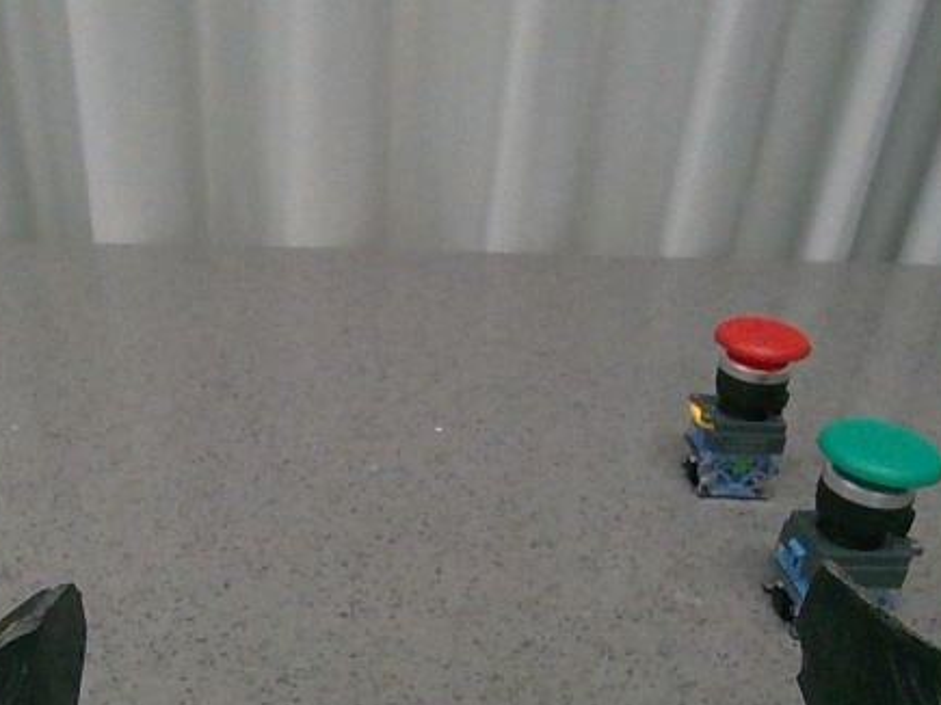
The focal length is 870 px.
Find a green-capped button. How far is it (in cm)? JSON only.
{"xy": [883, 455], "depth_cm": 28.2}
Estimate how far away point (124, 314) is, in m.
0.569
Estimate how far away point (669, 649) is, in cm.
30.4
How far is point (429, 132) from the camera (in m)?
0.660
